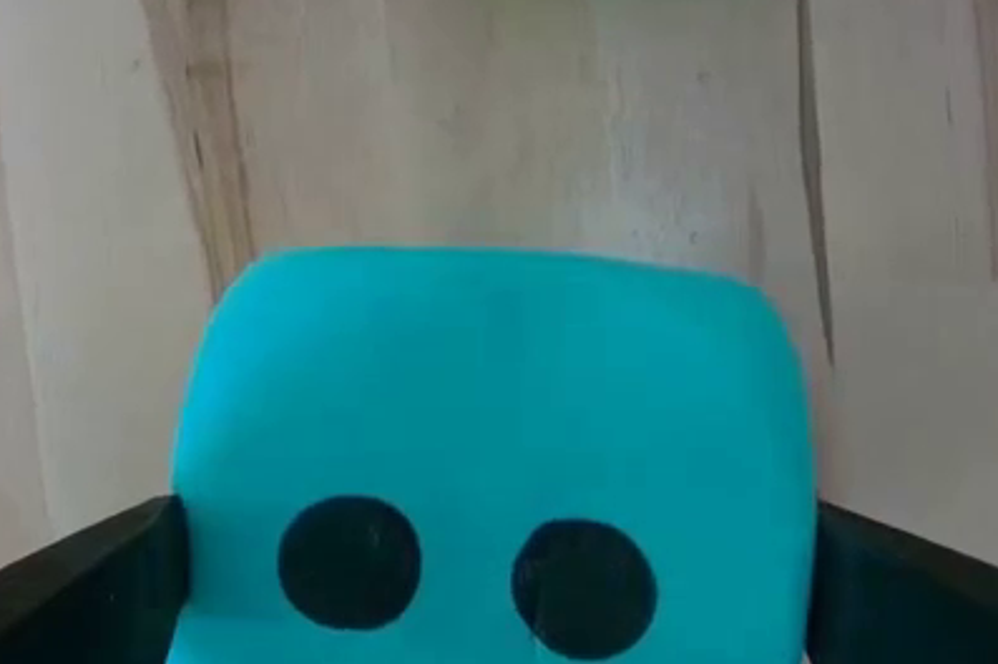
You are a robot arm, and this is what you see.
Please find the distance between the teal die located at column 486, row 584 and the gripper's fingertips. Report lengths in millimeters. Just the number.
8

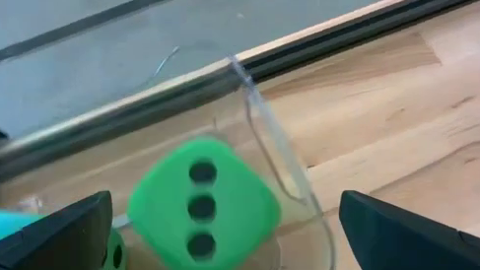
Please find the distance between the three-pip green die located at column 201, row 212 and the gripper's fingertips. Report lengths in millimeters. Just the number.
74

